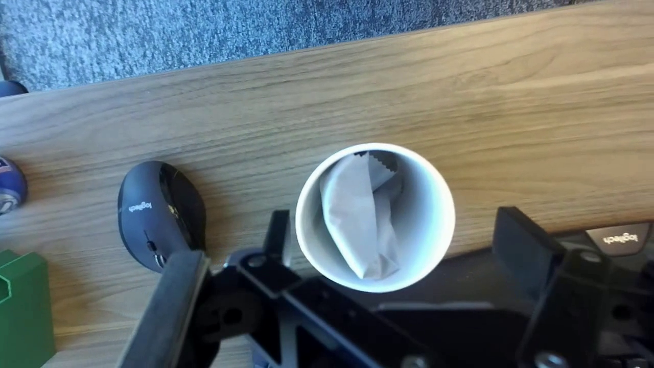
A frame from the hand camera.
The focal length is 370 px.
What's the z-distance of the cup from the camera, in centimetres? Just the number. -> 23.5
What would you say the width of the cup is, in centimetres? Just the number. -> 8.8
So how far is the crumpled white wrapper at (352, 214) from the cup at (429, 220), in centimetres? Just the number. -> 5.0
What distance separates the crumpled white wrapper from the camera, in centimetres? Just the number. -> 22.5
